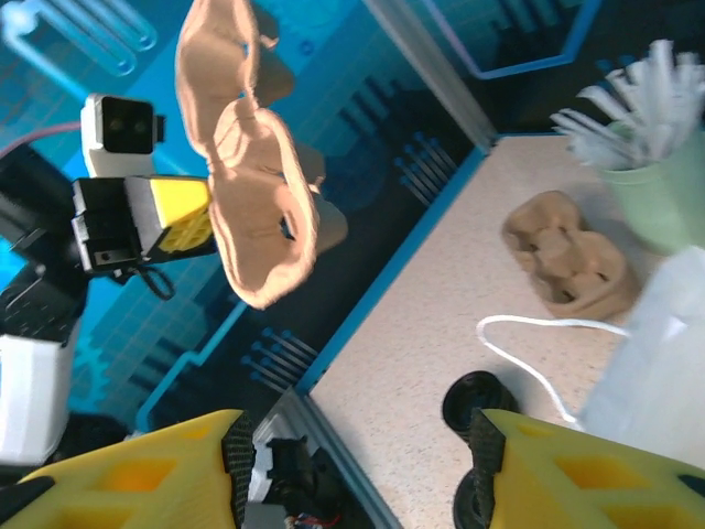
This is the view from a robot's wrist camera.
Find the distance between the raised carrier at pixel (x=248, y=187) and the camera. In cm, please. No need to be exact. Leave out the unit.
28
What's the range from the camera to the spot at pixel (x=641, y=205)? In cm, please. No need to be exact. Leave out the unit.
50
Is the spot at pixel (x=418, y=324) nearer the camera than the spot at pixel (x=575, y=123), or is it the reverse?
spot at pixel (x=575, y=123)
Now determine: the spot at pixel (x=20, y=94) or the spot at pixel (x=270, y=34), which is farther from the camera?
spot at pixel (x=20, y=94)
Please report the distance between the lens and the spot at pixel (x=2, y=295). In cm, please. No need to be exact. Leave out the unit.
37
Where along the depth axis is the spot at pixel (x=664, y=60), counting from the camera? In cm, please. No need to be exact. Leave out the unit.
45
